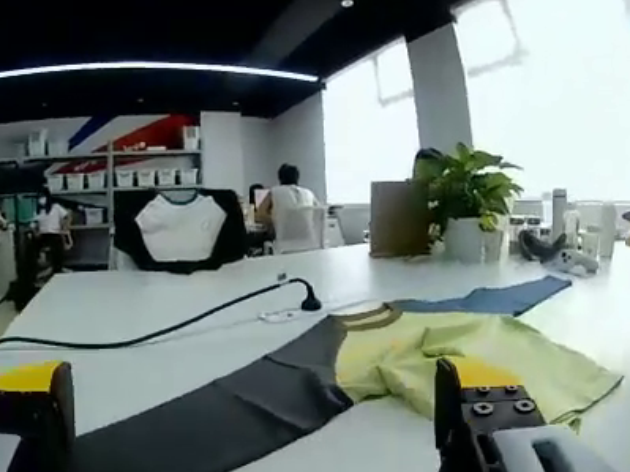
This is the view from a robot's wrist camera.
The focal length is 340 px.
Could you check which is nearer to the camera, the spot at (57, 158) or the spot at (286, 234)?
The spot at (286, 234).

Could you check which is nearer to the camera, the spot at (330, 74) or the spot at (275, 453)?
The spot at (275, 453).

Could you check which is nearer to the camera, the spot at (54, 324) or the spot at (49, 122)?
The spot at (54, 324).

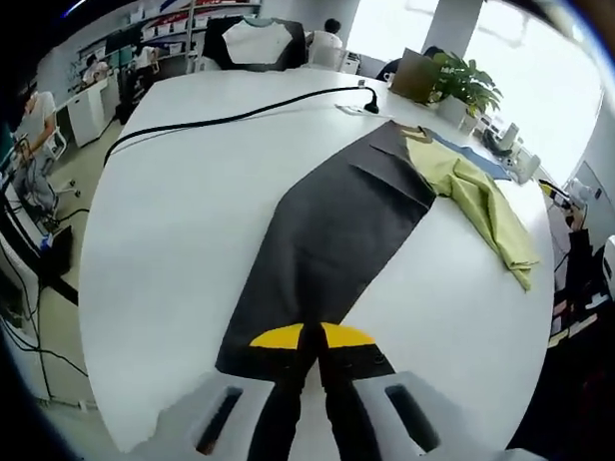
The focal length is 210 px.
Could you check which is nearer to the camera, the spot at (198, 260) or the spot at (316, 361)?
The spot at (316, 361).

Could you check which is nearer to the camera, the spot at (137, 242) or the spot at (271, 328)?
The spot at (271, 328).

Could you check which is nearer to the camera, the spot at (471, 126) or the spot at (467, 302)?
The spot at (467, 302).

